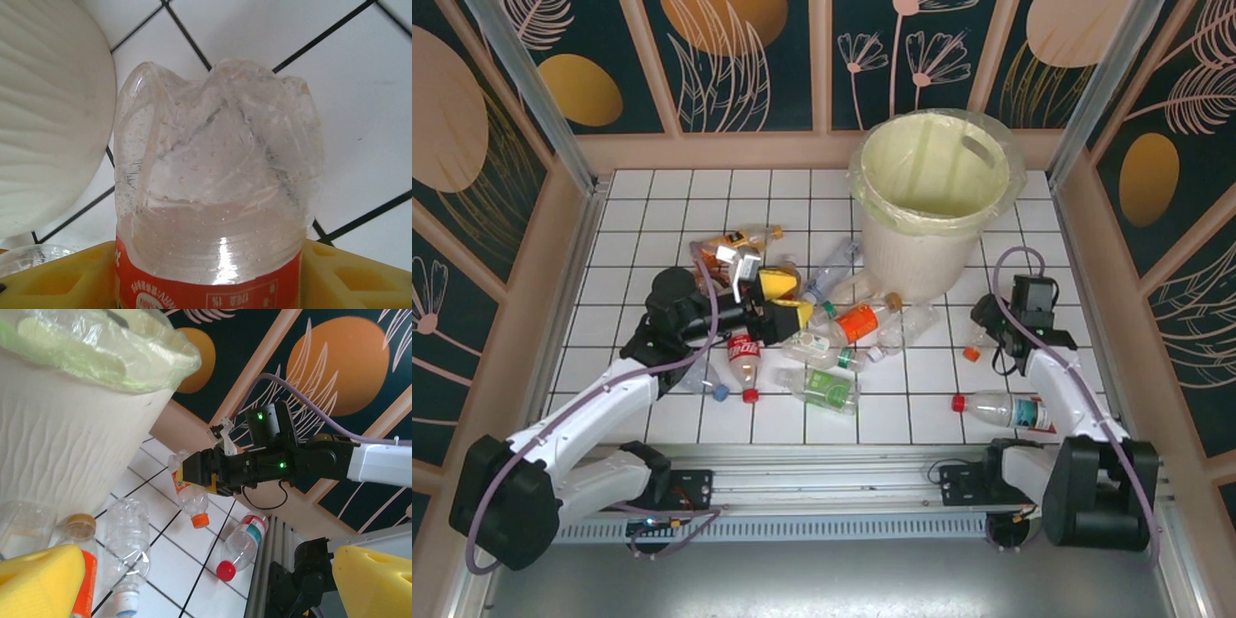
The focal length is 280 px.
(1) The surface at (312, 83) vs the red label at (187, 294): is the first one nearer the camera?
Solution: no
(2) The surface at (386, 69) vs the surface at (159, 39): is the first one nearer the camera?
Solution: yes
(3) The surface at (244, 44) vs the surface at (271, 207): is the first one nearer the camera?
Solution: no
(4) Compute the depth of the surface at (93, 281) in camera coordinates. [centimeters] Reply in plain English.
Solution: Close to 6.6 centimetres.
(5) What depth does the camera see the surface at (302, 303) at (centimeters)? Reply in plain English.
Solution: Somewhere near 7.9 centimetres.
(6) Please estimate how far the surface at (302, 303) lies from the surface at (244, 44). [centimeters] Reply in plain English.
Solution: They're about 15.7 centimetres apart.
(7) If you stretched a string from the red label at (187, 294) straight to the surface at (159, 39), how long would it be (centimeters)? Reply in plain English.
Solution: About 19.1 centimetres apart.
